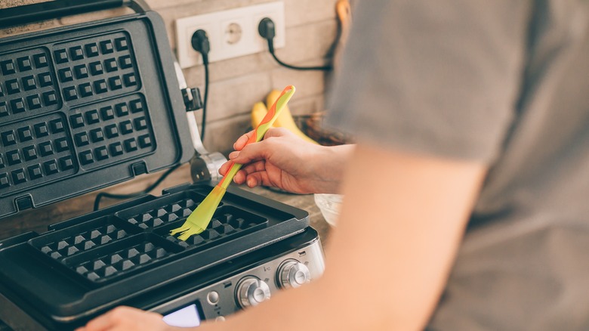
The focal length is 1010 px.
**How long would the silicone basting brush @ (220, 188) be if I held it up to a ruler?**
0.22 m.

